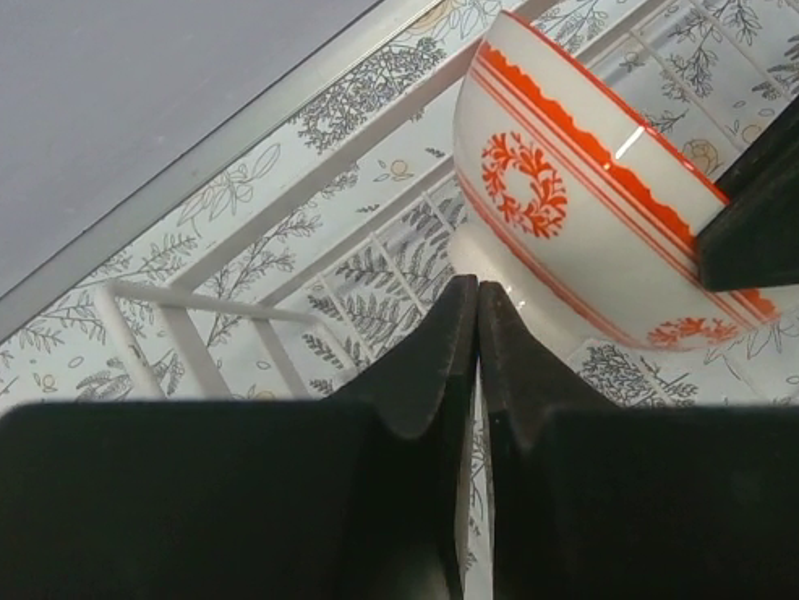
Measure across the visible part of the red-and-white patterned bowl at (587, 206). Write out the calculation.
True span ≈ 8.5 cm
Edge pixels: (455, 111), (718, 343)
Span in the image = sqrt((718 - 455)^2 + (343 - 111)^2) = 351 px
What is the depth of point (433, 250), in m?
0.290
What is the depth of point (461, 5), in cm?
31.5
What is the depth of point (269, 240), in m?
0.305
